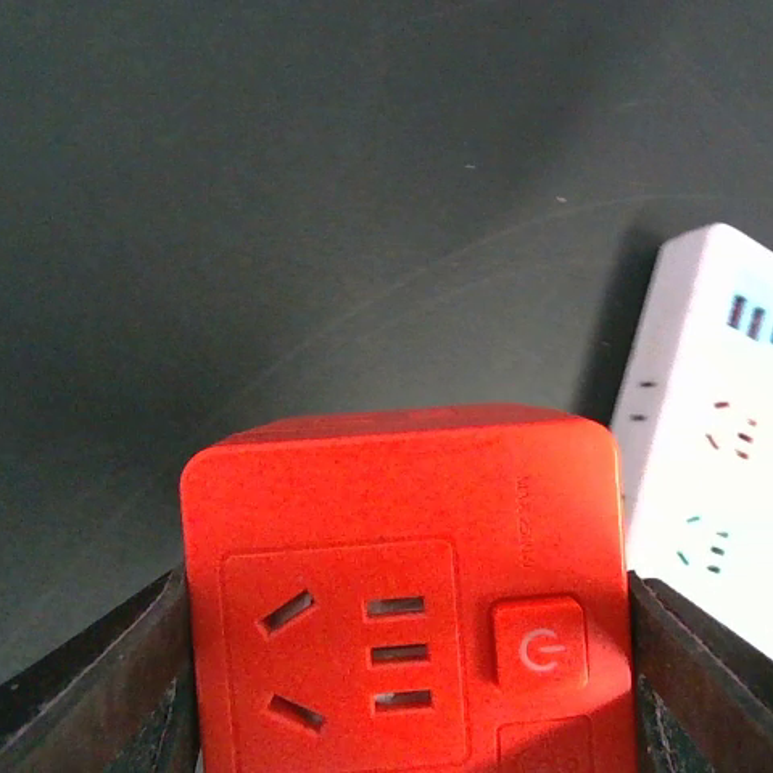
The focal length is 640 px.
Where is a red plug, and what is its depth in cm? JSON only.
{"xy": [406, 578], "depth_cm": 8.3}
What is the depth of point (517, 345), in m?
0.228
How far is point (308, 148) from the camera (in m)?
0.205
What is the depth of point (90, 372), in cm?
17.7
